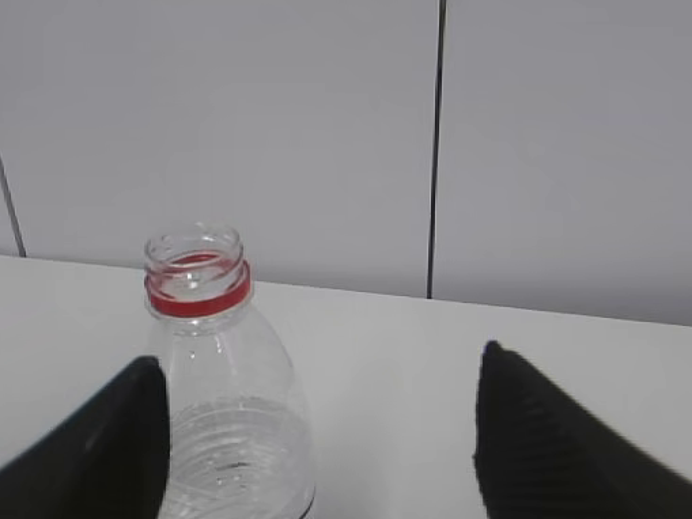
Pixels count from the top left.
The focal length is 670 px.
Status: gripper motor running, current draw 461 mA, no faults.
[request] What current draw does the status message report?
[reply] The reported current draw is 461 mA.
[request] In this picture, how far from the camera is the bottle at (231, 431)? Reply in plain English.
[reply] The depth is 20.8 cm.
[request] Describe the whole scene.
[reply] A clear, uncapped plastic bottle with a red ring around its neck stands on a white surface. Behind it are pale grey panels separated by dark vertical gaps. Two dark, blurry gripper fingers reach in from the bottom corners.
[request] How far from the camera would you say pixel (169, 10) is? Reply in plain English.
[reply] Maybe 51.9 cm.
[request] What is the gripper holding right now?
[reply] Nothing that can be seen
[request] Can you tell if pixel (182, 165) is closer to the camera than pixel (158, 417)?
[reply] No
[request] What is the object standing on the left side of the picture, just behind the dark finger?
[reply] A clear plastic bottle
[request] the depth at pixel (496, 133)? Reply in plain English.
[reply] Roughly 51.3 cm from the viewpoint.
